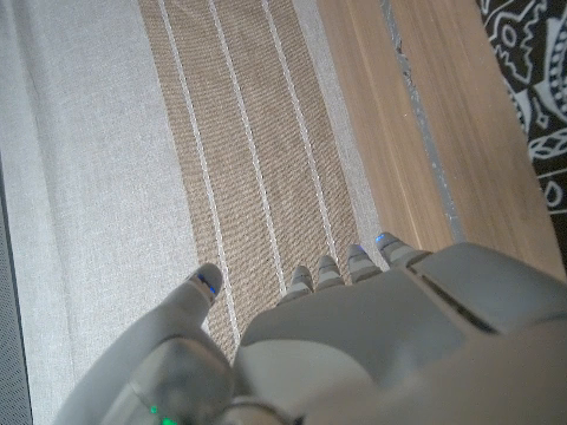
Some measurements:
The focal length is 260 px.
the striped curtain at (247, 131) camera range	543 millimetres
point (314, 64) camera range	547 millimetres
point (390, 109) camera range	314 millimetres
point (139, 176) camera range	560 millimetres
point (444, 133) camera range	216 millimetres
